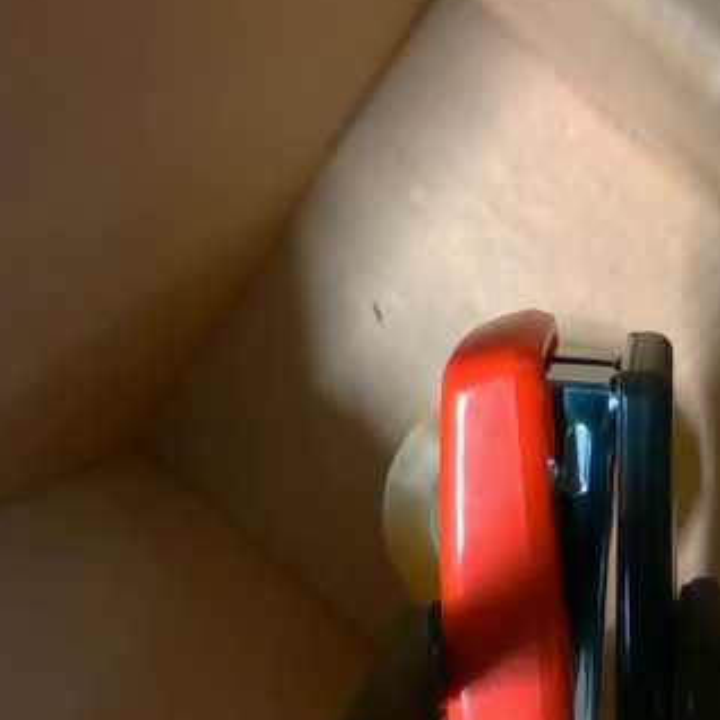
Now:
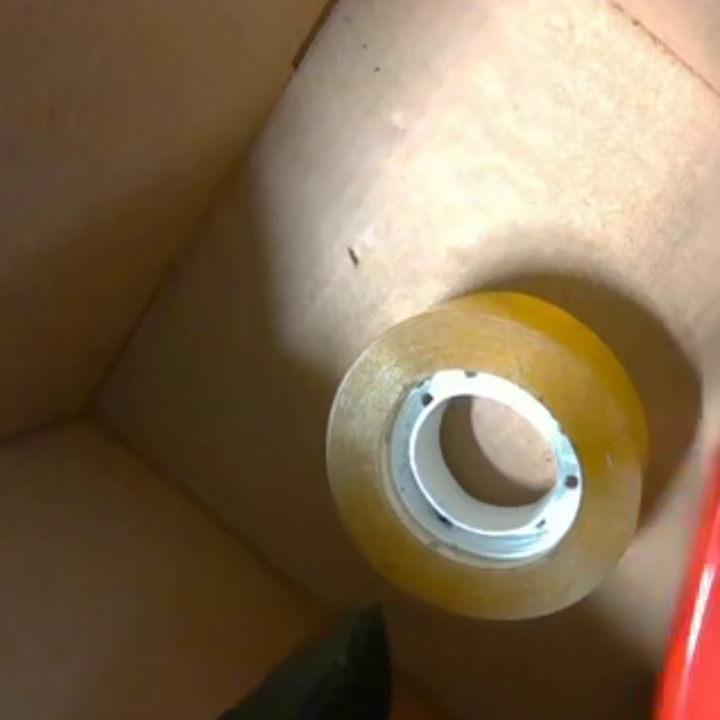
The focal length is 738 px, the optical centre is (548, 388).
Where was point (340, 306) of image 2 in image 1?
[365, 353]
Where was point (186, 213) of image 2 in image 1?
[234, 275]
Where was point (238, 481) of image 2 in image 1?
[271, 506]
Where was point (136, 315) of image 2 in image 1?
[185, 361]
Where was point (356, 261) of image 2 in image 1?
[380, 315]
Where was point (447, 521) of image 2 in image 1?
hidden
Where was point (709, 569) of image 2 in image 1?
moved
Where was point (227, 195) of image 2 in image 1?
[268, 259]
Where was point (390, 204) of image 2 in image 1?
[410, 268]
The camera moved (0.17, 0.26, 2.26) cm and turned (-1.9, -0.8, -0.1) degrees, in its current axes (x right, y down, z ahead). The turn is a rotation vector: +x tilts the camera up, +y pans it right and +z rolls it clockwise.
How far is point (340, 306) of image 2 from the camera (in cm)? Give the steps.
In image 1: (365, 353)
Lens distortion: small
Corrected for the turn = (365, 353) rotated by (1.9, 0.8, 0.1) degrees = (376, 328)
Disparity in x = 376 − 340 = 36 px
Pixels from centre = 376 − 548 = -172 px
Depth = (focal length × move right − pixels from centre × move ahead) / disparity = (738 × 0.17 − (-172) × 2.26) / 36 = (125.46 − (-388.72)) / 36 = 514.18 / 36 = 14.3 cm
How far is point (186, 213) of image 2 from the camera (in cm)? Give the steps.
In image 1: (234, 275)
Lens distortion: small
Corrected for the turn = (234, 275) rotated by (1.9, 0.8, 0.1) degrees = (245, 250)
Disparity in x = 245 − 186 = 59 px
Pixels from centre = 245 − 548 = -303 px
Depth = (focal length × move right − pixels from centre × move ahead) / disparity = (738 × 0.17 − (-303) × 2.26) / 59 = (125.46 − (-684.78)) / 59 = 810.24 / 59 = 13.7 cm
